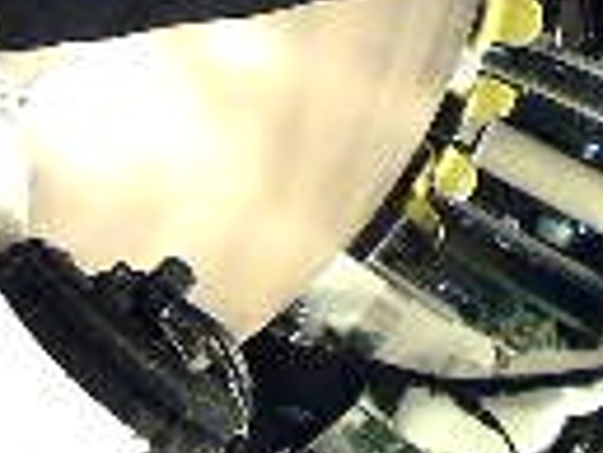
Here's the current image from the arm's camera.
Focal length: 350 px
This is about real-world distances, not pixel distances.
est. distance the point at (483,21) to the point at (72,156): 3131 mm
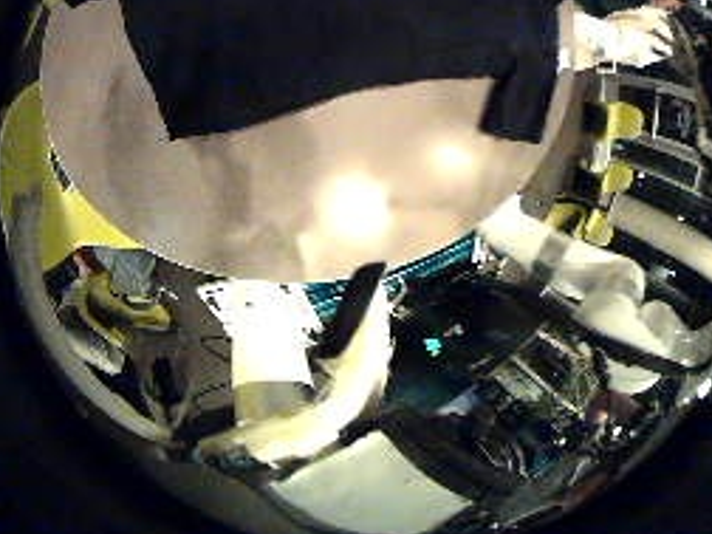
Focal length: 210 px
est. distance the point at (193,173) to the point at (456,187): 262 mm
